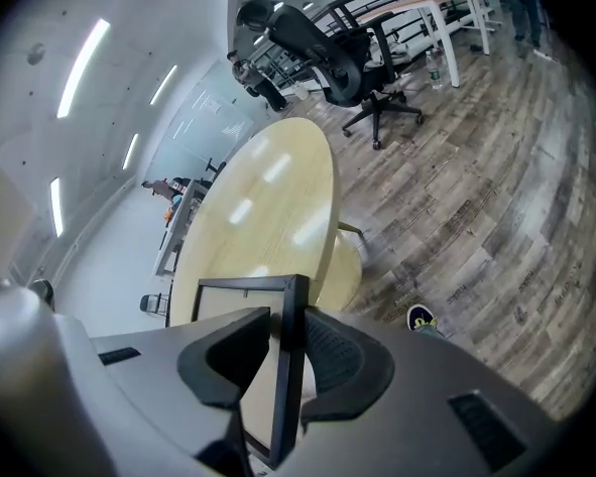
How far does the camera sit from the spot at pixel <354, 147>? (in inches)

43.5

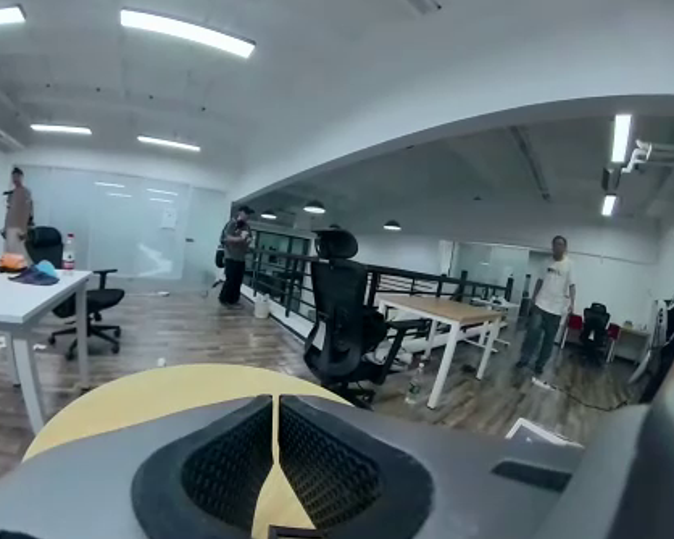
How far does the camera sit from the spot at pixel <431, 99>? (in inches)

72.2

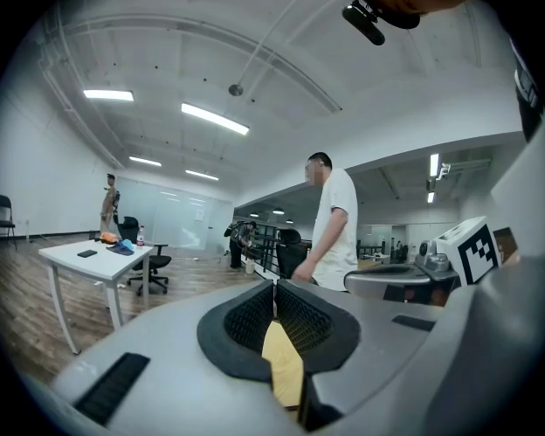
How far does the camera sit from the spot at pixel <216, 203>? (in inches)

224.9

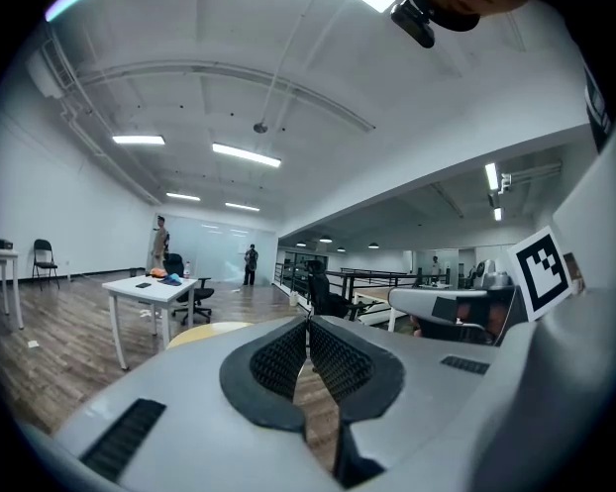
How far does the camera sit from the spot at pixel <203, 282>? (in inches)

93.6

